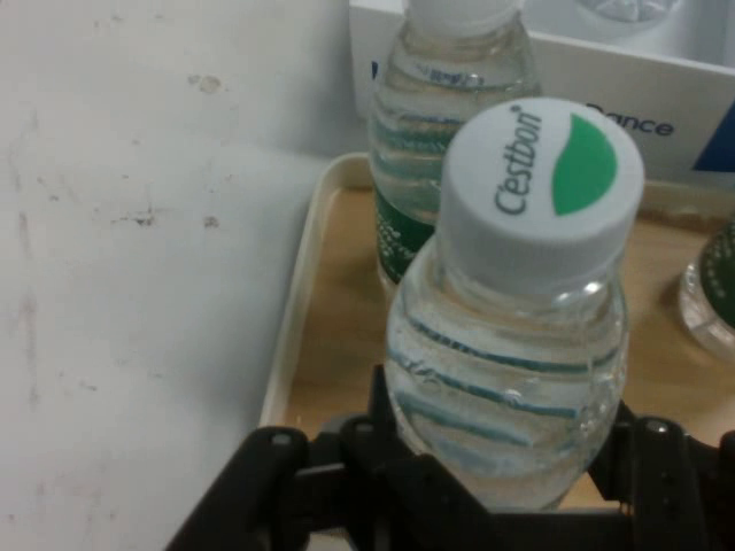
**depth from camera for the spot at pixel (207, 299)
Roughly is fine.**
36 centimeters

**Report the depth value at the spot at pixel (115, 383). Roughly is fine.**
34 centimeters

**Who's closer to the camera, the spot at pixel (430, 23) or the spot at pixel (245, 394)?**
the spot at pixel (430, 23)

